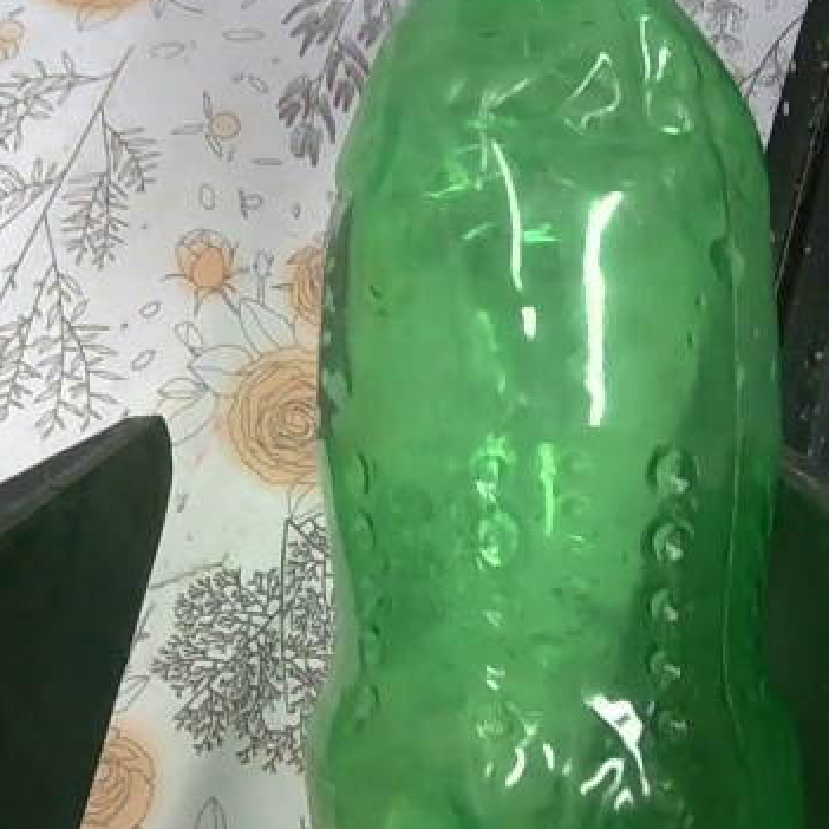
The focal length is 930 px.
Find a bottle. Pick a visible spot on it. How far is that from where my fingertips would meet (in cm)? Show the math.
Where the fingertips would meet: pixel (440, 444), depth ≈ 14.9 cm
Bottle: pixel (549, 714), depth ≈ 9.1 cm
Ahead = object depth - fingertip depth = 9.1 - 14.9 = -5.8 cm
Right of the fingertips ≈ 1.1 cm
Down from the fingertips ≈ 2.0 cm
Distance = sqrt(ahead^2 + right^2 + down^2) = sqrt((-5.8)^2 + 1.1^2 + 2.0^2) = 6.2 cm
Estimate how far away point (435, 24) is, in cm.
11.5
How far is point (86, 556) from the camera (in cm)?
11.6
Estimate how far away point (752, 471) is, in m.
0.104
